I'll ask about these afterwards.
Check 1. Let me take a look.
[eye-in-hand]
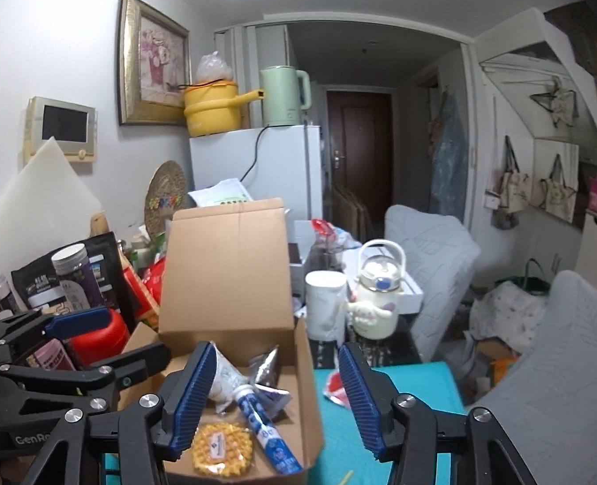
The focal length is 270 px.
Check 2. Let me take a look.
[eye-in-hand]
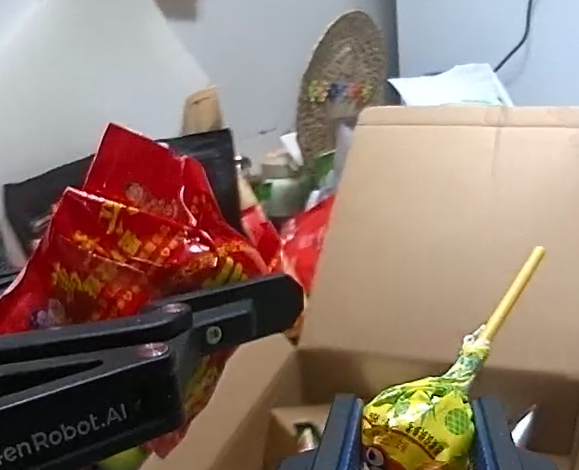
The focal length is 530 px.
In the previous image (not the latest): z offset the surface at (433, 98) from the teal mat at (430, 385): 80.3 in
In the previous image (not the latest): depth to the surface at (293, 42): 69.0 in
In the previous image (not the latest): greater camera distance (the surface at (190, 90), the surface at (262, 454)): the surface at (190, 90)
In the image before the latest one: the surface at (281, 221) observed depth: 19.8 in
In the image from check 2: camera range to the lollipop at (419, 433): 3.7 in
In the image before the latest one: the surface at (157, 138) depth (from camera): 34.3 in
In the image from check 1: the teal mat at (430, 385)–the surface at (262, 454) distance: 11.1 in
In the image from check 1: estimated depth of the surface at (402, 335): 20.9 in
